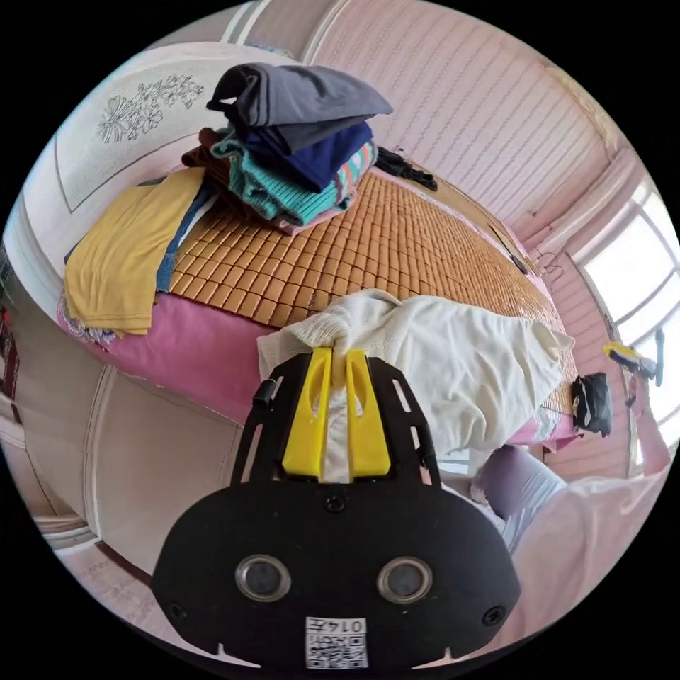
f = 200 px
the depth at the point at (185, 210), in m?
0.218 m
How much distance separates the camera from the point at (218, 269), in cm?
27.4 cm
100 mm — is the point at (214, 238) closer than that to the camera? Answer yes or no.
no
